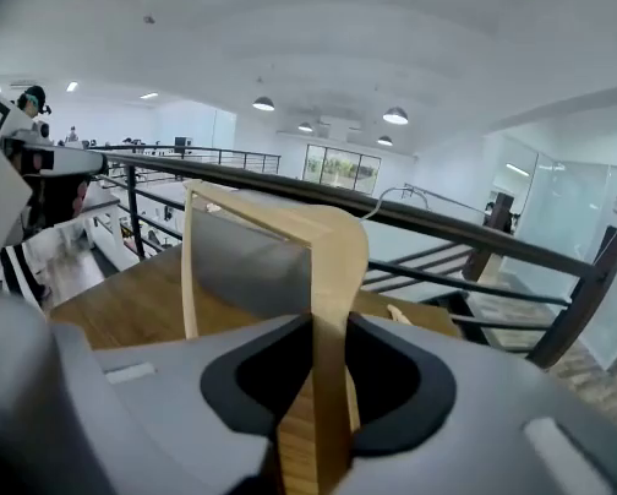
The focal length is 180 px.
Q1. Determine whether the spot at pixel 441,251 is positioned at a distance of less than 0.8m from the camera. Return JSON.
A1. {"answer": false}

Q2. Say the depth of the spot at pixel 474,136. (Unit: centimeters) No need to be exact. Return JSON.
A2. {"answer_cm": 215}

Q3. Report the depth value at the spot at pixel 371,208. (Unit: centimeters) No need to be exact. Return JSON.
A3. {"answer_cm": 56}

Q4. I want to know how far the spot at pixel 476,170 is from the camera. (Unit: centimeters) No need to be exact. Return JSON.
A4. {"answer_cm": 219}

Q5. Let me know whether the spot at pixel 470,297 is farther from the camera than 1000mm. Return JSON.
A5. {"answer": true}

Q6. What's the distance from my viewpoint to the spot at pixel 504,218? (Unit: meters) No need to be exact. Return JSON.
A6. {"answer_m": 1.41}

